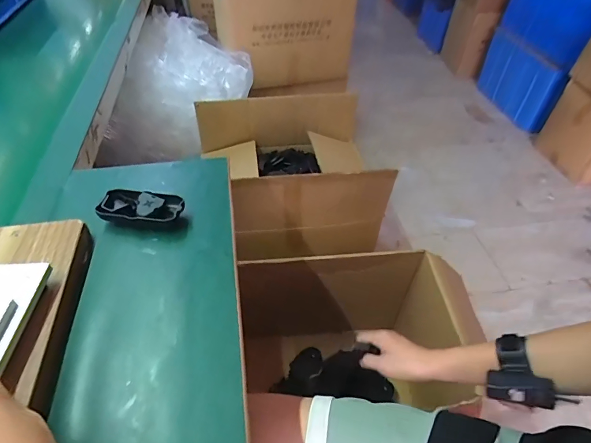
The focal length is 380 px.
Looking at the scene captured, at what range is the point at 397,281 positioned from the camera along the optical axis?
3.496ft

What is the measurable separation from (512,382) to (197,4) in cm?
212.0

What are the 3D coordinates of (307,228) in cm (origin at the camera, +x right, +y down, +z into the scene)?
(3.1, 1.7, 100.2)

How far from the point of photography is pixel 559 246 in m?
1.579

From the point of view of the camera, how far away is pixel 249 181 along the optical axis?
868 millimetres

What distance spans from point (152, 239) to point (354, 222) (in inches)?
24.42

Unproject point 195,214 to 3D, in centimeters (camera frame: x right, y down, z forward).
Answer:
(-14.3, -1.0, 54.5)

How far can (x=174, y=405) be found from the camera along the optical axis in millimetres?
360

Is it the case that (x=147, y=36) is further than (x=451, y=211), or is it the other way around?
(x=451, y=211)

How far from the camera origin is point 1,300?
14.55 inches

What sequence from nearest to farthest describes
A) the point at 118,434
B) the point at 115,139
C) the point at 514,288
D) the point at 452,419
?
the point at 118,434, the point at 452,419, the point at 115,139, the point at 514,288

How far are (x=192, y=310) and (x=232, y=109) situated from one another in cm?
85.8

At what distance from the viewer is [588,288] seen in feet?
4.904

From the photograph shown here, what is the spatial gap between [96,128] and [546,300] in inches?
63.19

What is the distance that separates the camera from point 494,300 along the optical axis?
143.0cm

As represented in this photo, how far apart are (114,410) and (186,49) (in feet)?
4.380

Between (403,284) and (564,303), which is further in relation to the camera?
(564,303)

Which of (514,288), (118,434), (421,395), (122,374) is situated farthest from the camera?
(514,288)

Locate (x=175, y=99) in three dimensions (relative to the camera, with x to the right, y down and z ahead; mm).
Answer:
(-344, -351, 1099)

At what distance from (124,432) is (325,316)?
90.3 cm

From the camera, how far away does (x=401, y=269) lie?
39.97 inches

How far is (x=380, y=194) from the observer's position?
0.956 meters

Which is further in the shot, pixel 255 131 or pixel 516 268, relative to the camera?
pixel 516 268
